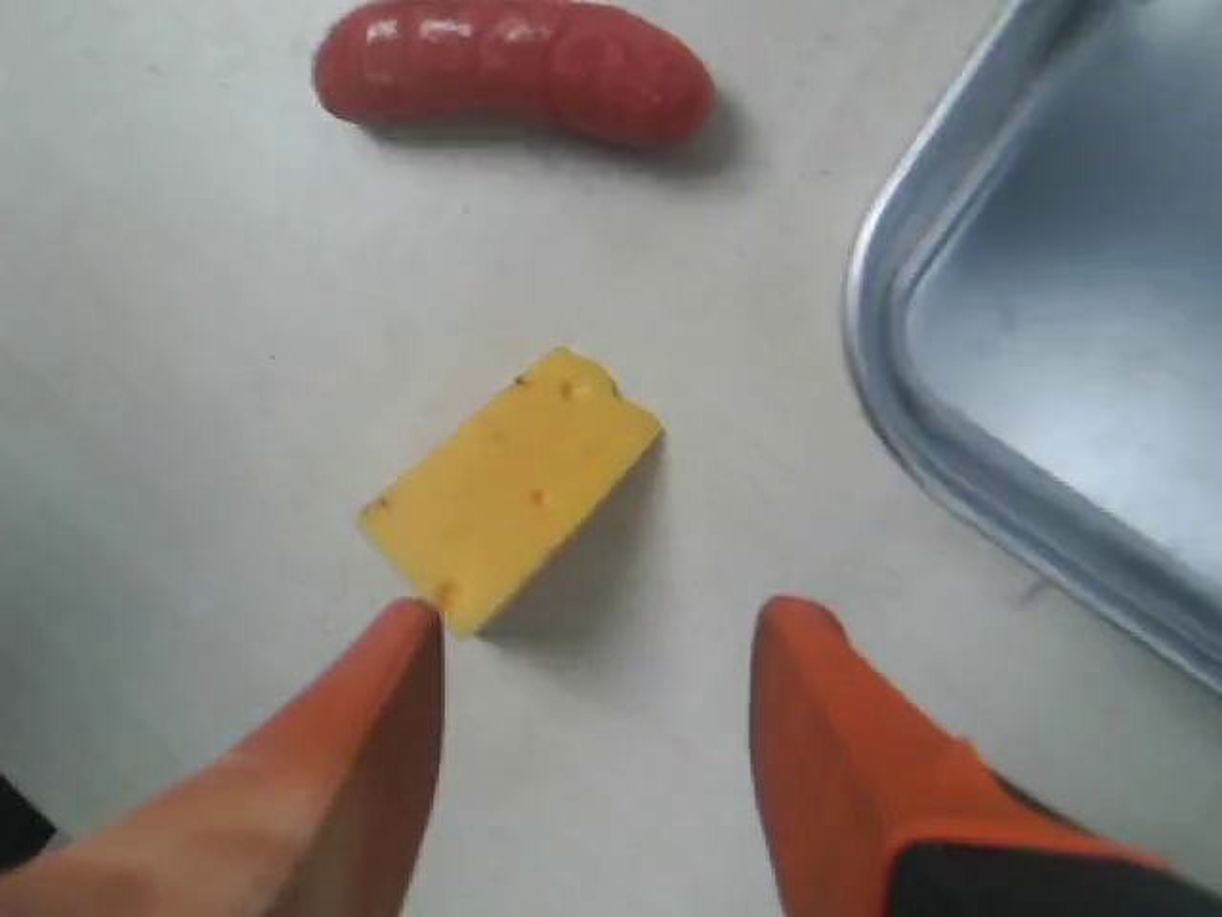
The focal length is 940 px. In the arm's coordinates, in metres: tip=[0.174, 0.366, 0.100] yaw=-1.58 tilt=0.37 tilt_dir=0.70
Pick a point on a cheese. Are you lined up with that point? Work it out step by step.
Cheese: pixel (512, 488)
Where the gripper would land: (710, 516)
Gap right in the picture: about -0.039 m
Gap up in the picture: about 0.010 m
Picture right, in the arm's axes = (cos(yaw), sin(yaw)) = (cos(-1.58), sin(-1.58)) = (-0.009, -1.000)
Picture up, in the arm's axes = (-sin(yaw), cos(yaw)) = (1.000, -0.009)
Move = gap right * picture right + gap up * picture up = -0.039 * (-0.009, -1.000) + 0.010 * (1.000, -0.009) = (0.010, 0.039) m
Goal = tip + move = (0.174, 0.366) + (0.010, 0.039) = (0.184, 0.405) m
Distance to move = sqrt(0.010^2 + 0.039^2) = 0.040 m
Lined up (within 0.02 m)? 0.040 >= 0.02, so no
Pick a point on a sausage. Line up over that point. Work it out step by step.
Sausage: pixel (518, 75)
Where the gripper would land: (710, 516)
Gap right in the picture: about -0.042 m
Gap up in the picture: about 0.101 m
Picture right, in the arm's axes = (cos(yaw), sin(yaw)) = (cos(-1.58), sin(-1.58)) = (-0.009, -1.000)
Picture up, in the arm's axes = (-sin(yaw), cos(yaw)) = (1.000, -0.009)
Move = gap right * picture right + gap up * picture up = -0.042 * (-0.009, -1.000) + 0.101 * (1.000, -0.009) = (0.101, 0.041) m
Goal = tip + move = (0.174, 0.366) + (0.101, 0.041) = (0.275, 0.407) m
Distance to move = sqrt(0.101^2 + 0.041^2) = 0.109 m
Lined up before the move (within 0.02 m)? 0.109 >= 0.02, so no
